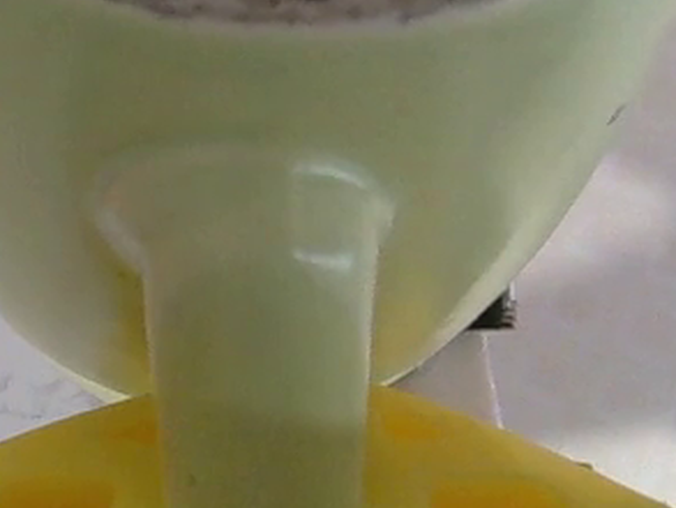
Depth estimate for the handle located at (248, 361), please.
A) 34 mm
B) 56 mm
B) 56 mm

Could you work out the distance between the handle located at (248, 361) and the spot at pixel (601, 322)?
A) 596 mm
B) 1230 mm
A) 596 mm

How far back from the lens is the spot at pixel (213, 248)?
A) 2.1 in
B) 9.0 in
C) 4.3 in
A) 2.1 in

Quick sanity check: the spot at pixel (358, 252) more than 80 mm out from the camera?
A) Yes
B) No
B) No

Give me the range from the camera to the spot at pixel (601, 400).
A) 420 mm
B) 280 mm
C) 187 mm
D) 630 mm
D) 630 mm

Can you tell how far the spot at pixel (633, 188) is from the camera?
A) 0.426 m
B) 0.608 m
B) 0.608 m

